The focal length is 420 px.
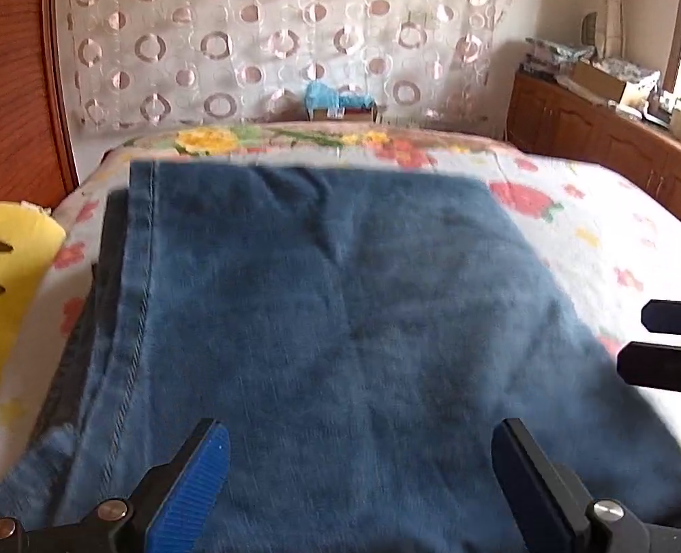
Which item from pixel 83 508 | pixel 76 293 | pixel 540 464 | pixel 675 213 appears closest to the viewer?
pixel 540 464

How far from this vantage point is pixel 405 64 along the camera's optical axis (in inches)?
73.59

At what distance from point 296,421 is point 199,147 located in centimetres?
118.0

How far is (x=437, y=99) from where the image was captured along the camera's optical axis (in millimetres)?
1973

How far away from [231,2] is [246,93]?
18.33 inches

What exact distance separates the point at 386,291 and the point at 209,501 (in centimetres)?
13.1

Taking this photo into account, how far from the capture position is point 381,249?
221 mm

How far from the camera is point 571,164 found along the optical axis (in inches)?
19.61

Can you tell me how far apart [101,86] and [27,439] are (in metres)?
2.053

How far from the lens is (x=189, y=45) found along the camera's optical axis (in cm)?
164.2

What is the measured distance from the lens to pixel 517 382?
158 mm

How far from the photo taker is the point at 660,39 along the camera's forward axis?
1.304 meters

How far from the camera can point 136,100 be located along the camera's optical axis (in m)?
1.726

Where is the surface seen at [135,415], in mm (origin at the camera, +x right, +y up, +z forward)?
(-77, -50, 139)

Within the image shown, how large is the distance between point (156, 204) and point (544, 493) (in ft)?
0.712

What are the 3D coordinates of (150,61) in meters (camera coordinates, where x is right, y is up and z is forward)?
(-0.884, 1.019, 1.635)

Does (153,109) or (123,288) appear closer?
(123,288)

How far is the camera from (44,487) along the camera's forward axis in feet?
0.352

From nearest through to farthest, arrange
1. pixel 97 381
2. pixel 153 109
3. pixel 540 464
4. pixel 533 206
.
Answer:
pixel 540 464 < pixel 97 381 < pixel 533 206 < pixel 153 109

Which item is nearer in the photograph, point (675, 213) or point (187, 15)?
point (675, 213)

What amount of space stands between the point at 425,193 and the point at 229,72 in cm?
185.3

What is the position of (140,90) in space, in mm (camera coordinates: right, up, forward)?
(-946, 902, 1705)

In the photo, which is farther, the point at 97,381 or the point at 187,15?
the point at 187,15
